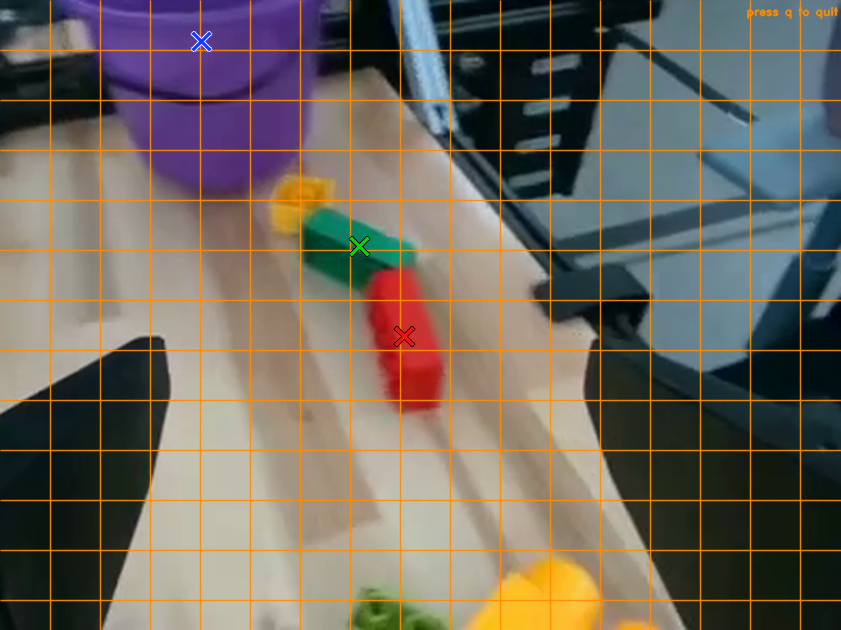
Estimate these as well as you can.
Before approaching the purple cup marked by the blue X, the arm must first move 7.2 cm to the left and 3.7 cm up.
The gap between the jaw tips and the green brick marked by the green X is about 25.6 cm.
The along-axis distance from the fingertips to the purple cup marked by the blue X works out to 26.5 cm.
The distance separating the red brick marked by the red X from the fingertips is 21.0 cm.
